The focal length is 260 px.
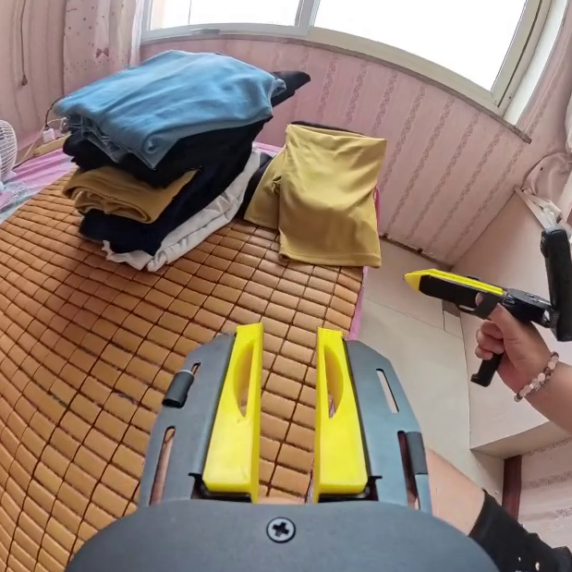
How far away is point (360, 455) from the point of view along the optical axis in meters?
0.060

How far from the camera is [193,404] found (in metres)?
0.074

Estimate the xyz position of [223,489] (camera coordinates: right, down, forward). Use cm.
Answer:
(-1.7, 5.1, 5.3)

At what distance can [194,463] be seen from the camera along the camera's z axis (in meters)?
0.056

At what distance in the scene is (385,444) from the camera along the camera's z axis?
63mm

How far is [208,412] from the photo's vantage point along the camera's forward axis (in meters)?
0.072

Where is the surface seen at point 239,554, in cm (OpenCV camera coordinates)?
(-1.0, 5.2, 3.3)

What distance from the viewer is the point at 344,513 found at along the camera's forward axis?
41 millimetres

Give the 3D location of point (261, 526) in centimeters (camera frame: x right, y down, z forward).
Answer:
(-0.6, 4.9, 3.9)

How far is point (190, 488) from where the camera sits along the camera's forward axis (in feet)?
0.164

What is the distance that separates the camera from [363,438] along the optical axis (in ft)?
0.213

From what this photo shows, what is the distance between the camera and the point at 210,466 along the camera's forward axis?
0.188ft
